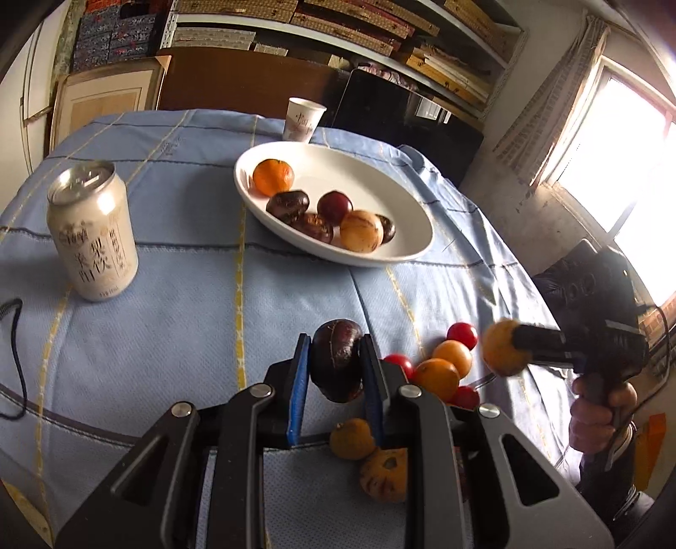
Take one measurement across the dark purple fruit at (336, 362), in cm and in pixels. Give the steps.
Real span ≈ 4.1 cm
Opposite edges: (336, 319), (336, 403)
Span in pixels = 403 − 319 = 84 px
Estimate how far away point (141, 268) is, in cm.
17.1
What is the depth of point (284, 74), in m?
0.91
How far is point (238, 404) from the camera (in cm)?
7.1
